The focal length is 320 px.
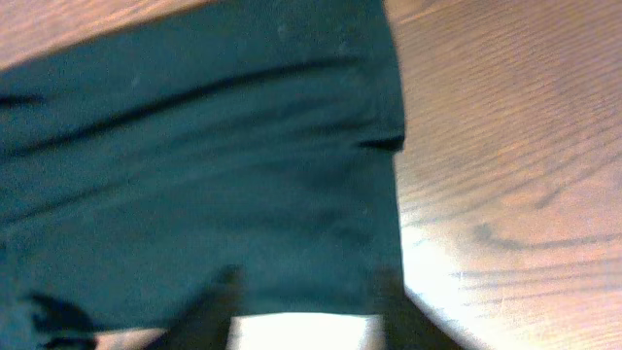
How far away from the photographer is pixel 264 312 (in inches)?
12.62

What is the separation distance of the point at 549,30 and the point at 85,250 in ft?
1.492

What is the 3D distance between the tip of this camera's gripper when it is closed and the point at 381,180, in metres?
0.190

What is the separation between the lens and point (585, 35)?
0.227m

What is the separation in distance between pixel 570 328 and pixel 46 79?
528 millimetres

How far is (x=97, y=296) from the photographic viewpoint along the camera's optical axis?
33.5 cm

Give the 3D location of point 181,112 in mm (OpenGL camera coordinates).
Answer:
(-110, 53, -272)

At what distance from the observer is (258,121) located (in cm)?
26.8

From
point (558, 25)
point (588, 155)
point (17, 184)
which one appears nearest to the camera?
point (558, 25)

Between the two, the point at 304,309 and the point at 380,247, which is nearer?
the point at 380,247

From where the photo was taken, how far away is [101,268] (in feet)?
1.066

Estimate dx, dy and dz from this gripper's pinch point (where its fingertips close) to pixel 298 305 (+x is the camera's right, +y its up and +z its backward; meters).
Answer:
(-0.009, -0.097, -0.220)

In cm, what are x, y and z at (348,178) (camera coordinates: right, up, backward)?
(3.5, -0.4, -27.4)

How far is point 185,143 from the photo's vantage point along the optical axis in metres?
0.279

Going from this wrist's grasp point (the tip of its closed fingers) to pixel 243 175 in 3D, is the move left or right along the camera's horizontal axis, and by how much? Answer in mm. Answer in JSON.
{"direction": "left", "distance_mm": 58}

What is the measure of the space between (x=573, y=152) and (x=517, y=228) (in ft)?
0.247

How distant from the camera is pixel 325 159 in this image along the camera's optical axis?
272 millimetres

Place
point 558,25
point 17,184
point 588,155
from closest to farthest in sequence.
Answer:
1. point 558,25
2. point 588,155
3. point 17,184

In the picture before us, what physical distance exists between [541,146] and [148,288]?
1.275ft

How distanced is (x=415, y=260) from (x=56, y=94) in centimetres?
35.7

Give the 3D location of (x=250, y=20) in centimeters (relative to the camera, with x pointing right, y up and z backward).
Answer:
(-4.6, 12.0, -24.7)

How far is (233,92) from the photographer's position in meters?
0.263

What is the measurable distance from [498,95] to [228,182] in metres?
0.234

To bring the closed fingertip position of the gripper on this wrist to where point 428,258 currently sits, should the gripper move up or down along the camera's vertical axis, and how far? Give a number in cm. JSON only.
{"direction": "down", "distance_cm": 4.2}

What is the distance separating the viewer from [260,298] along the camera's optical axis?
0.316 meters

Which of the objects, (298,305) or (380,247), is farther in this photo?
(298,305)

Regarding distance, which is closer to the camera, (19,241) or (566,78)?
(566,78)
